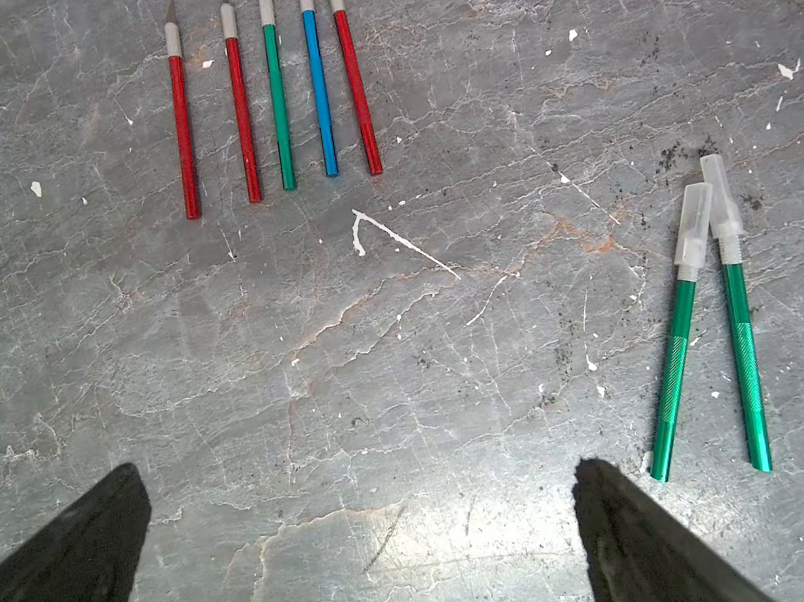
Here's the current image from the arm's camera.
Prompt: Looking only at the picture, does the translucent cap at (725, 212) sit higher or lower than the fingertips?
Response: Higher.

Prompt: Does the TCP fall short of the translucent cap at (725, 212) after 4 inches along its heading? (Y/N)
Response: Y.

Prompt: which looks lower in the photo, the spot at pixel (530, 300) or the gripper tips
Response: The gripper tips.

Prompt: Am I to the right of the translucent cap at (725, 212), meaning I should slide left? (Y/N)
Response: N.

